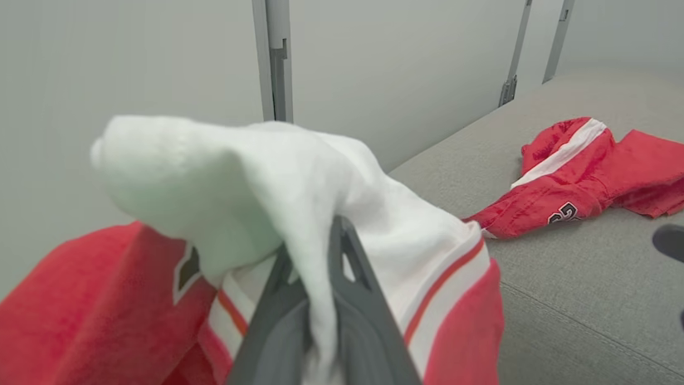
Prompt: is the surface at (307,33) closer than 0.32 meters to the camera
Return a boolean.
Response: false

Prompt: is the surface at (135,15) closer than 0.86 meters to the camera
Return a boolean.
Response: true

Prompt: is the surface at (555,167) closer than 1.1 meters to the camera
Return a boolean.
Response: true

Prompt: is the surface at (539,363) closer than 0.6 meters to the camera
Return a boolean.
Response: true

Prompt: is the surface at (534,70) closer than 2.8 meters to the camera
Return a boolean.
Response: true

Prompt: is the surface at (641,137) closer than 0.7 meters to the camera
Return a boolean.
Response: true

